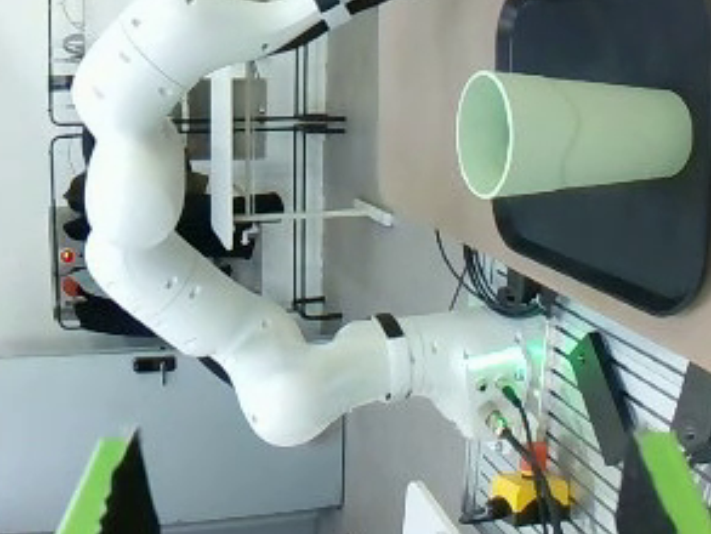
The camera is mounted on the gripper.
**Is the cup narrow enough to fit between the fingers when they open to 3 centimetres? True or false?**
False

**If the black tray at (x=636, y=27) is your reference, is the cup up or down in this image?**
Down

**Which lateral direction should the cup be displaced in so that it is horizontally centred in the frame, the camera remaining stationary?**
Left

